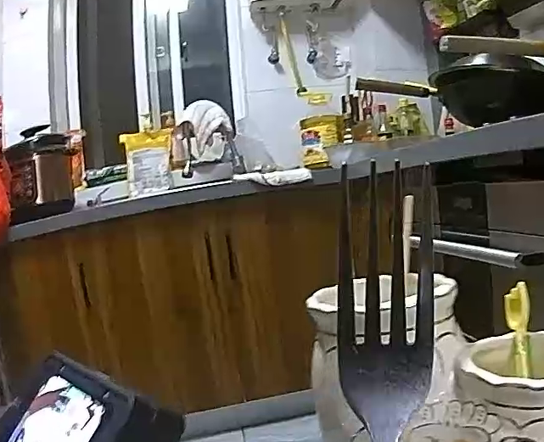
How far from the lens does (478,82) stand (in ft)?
3.764

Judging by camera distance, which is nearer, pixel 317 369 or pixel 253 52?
pixel 317 369

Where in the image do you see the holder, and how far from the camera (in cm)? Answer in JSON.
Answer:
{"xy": [542, 426], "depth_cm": 20.0}

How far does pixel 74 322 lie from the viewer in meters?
1.539

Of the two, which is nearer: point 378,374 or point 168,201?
point 378,374

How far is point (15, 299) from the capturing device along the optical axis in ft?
4.960

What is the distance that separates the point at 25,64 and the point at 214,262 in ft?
3.905

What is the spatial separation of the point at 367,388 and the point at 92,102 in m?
2.314

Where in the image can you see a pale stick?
[406, 235]

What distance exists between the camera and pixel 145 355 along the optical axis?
1.570 metres

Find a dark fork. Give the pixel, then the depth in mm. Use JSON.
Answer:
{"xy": [388, 374], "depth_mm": 125}

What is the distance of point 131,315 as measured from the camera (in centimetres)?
156.1

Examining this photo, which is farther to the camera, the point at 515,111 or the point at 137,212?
the point at 137,212

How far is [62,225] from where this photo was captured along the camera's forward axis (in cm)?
152.4

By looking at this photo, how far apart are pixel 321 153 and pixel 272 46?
0.581m

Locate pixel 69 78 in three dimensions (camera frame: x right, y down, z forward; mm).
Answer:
(-916, -673, 2174)

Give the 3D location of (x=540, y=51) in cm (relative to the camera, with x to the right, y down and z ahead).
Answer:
(43.4, -31.8, 78.8)

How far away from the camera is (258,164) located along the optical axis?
2050 millimetres

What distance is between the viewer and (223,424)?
1.605m

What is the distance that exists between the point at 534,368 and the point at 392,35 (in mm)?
1928
